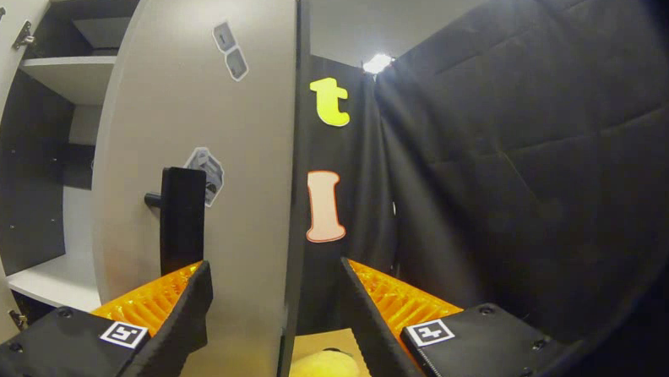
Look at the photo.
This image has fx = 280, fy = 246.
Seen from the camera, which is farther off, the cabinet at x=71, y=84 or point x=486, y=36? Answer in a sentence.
It would be point x=486, y=36.

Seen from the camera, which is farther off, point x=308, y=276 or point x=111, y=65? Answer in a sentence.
It would be point x=308, y=276.

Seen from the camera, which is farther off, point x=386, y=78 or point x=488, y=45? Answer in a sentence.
It would be point x=386, y=78.

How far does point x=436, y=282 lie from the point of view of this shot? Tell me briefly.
93.3 centimeters.

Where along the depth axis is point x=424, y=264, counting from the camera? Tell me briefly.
99.1 centimeters, roughly.

